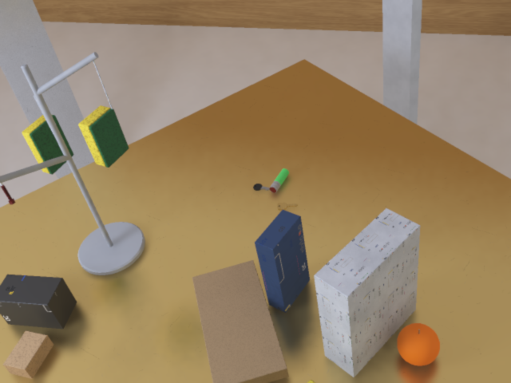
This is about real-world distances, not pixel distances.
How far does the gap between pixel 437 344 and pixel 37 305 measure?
69.7cm

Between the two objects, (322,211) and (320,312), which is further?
(322,211)

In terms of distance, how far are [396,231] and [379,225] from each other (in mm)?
28

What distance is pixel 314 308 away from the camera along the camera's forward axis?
3.413 ft

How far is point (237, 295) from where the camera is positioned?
105.5 centimetres

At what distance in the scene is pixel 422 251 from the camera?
109.7 cm

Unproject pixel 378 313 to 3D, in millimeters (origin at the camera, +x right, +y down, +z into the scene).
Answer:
(191, 190, 892)

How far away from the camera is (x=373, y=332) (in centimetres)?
90.7

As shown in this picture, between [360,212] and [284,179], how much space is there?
19.7cm

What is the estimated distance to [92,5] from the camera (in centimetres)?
357.2

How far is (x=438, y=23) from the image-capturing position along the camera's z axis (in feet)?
9.432

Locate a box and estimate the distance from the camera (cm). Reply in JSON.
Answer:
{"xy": [283, 260], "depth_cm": 96.8}

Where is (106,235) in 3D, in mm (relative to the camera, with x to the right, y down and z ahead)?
(-309, 92, 1195)

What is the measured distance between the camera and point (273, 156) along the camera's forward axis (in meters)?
1.377

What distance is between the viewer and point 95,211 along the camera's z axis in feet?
3.766

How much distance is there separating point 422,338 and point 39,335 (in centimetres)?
67.3

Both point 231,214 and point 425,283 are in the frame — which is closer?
point 425,283

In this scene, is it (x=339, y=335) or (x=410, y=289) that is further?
(x=410, y=289)
